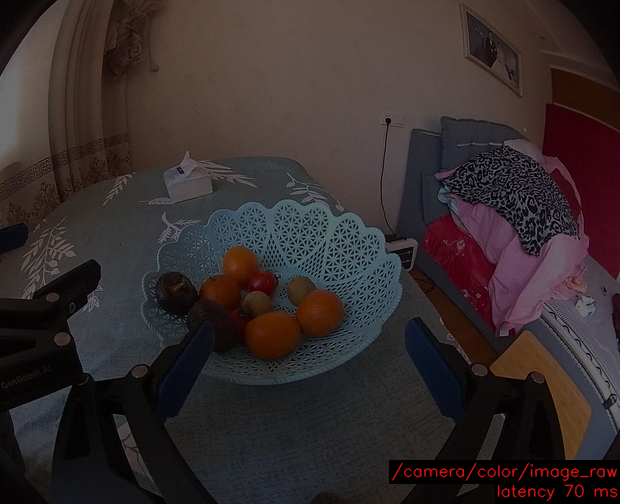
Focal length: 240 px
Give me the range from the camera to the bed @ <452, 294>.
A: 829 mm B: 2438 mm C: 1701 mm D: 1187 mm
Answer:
D
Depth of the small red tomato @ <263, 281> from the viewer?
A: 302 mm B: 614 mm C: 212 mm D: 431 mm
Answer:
C
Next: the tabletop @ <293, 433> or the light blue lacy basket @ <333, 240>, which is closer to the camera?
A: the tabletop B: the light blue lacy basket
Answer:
A
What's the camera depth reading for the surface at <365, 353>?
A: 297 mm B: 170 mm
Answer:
B
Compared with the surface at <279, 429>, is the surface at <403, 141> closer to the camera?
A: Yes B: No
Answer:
B
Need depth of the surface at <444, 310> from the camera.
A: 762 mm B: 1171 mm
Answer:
B
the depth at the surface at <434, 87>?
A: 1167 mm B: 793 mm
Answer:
A
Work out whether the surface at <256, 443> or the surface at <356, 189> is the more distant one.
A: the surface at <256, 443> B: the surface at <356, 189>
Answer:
B
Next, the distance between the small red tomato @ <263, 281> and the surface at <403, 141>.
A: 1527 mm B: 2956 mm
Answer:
A
